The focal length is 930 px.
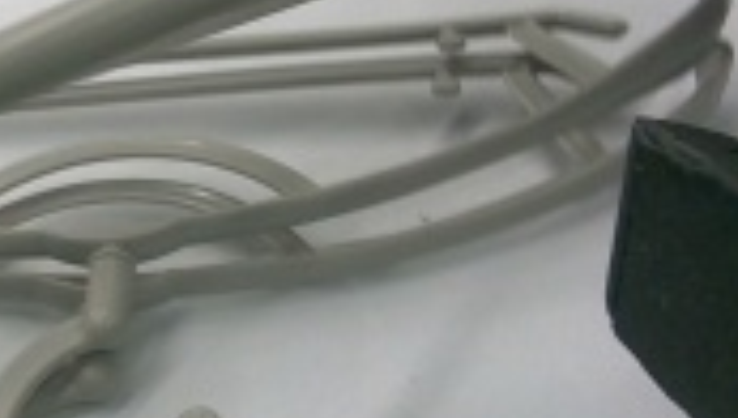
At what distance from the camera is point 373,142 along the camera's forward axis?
33.6cm

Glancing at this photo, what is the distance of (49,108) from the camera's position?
0.342 meters

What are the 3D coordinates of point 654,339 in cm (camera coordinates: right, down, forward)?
(2.8, 1.3, 10.2)

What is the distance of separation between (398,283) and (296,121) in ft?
0.296

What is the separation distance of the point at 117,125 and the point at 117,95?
0.013 m

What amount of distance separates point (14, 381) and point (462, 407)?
11.4 cm

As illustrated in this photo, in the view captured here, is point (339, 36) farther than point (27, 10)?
No

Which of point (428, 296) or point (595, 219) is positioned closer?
point (428, 296)

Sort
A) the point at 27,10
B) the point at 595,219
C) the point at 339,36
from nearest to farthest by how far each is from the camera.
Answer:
1. the point at 595,219
2. the point at 339,36
3. the point at 27,10

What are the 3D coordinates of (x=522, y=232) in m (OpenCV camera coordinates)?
(0.046, 0.006, 0.304)

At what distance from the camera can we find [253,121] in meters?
0.344

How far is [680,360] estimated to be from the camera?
3.87 inches

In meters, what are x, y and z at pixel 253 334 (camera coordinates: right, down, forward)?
(-0.033, 0.035, 0.264)

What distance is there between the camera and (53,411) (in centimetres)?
23.4

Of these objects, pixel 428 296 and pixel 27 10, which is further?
pixel 27 10

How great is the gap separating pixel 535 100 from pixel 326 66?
0.077 metres

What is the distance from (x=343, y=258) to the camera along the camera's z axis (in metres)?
0.278

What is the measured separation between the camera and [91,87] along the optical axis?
13.59 inches

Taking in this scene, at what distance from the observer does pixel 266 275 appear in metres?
0.271

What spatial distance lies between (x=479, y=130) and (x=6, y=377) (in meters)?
0.189

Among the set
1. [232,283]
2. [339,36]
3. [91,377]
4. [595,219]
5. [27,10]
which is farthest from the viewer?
[27,10]

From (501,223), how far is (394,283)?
42mm

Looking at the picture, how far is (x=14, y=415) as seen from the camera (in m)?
0.224
